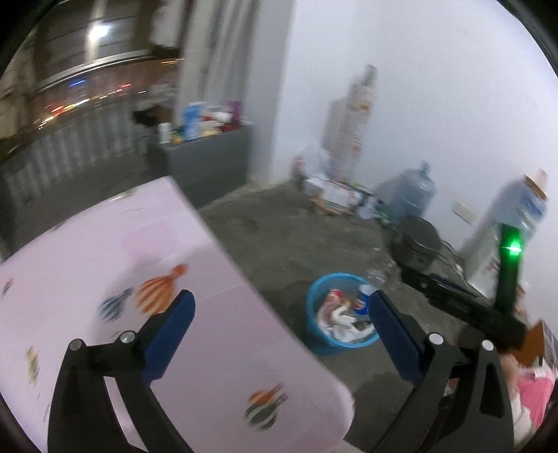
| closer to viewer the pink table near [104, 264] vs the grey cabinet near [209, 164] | pink table |
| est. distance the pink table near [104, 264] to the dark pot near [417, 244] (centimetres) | 114.9 |
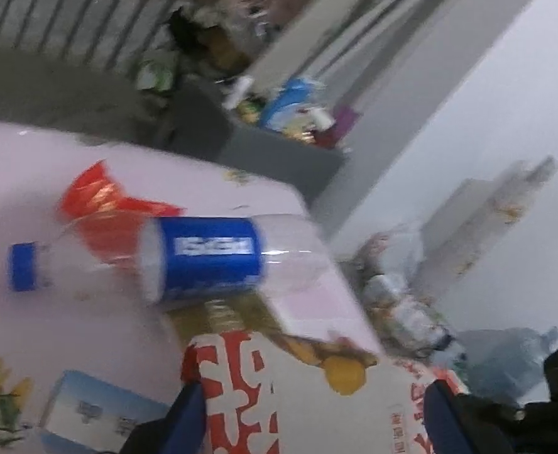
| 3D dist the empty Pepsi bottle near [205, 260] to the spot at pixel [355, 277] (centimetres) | 141.1 |
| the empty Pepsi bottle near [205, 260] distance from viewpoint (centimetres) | 25.3 |
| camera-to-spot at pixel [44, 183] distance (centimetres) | 31.6 |
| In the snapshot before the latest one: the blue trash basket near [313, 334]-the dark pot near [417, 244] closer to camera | blue trash basket |
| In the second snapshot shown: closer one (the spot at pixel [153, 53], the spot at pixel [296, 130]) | spot at pixel [296, 130] |
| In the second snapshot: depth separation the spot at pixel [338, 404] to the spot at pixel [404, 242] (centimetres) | 149.7 |
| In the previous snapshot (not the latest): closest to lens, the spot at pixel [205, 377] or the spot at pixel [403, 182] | spot at pixel [205, 377] |
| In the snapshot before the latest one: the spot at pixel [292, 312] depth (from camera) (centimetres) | 74.9 |
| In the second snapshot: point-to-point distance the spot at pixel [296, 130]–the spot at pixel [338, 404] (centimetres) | 111.2 |
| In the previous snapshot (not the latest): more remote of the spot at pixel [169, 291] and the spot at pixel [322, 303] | spot at pixel [322, 303] |
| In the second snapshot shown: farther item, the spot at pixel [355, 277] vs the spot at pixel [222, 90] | spot at pixel [355, 277] |
